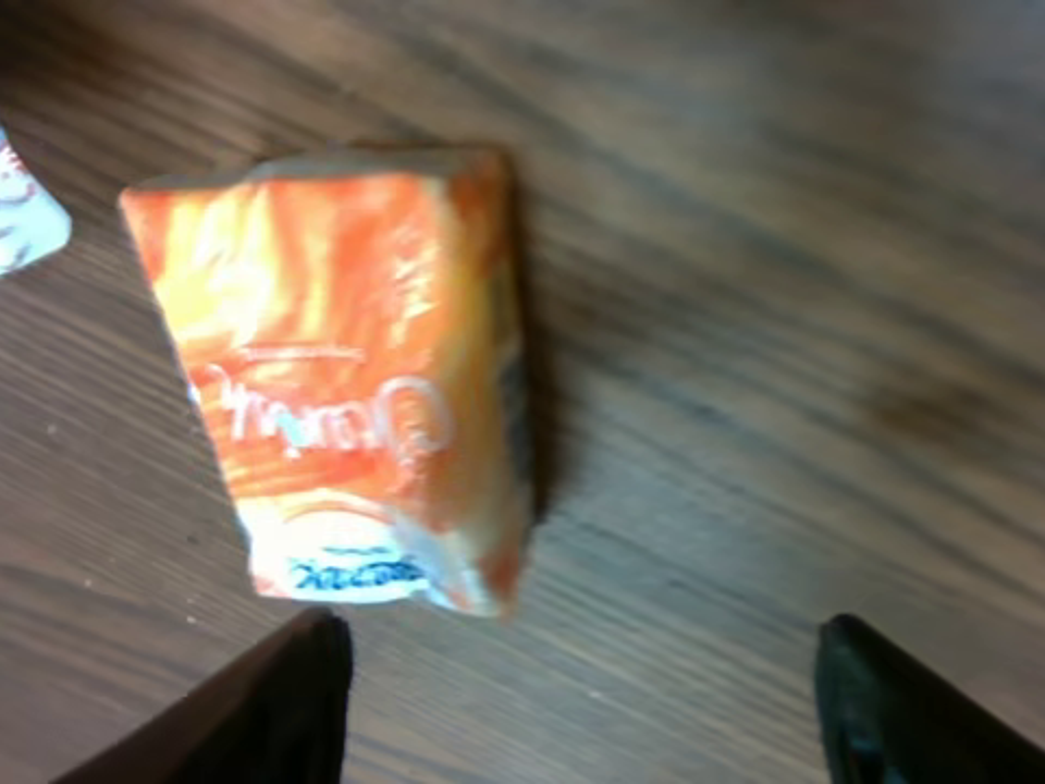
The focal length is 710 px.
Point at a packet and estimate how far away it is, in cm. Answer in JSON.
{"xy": [327, 260], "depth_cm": 9.4}
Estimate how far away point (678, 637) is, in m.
0.14
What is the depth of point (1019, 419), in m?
0.11
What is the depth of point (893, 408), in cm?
11.1
